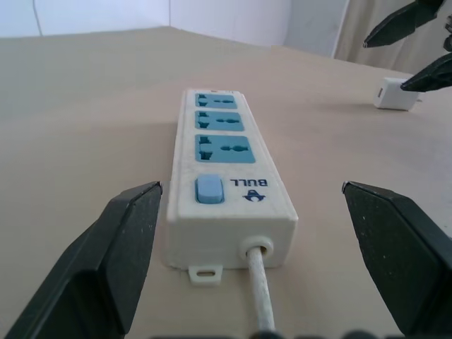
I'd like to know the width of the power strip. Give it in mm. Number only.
58
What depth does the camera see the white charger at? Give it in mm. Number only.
352
